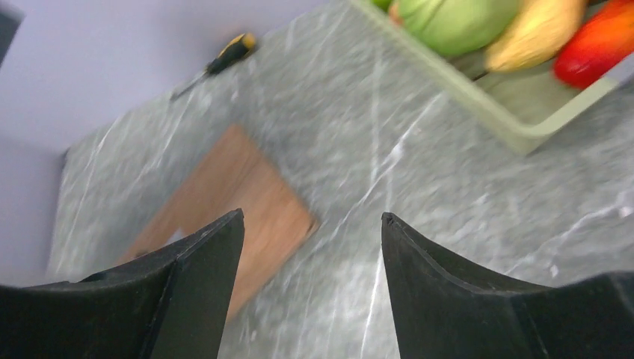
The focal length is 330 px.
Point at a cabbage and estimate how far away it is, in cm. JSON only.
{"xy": [456, 26], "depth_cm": 26.2}
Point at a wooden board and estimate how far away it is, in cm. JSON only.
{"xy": [234, 181], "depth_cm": 46.2}
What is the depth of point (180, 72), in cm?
59.0
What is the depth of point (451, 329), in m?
0.067
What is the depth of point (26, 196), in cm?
71.0
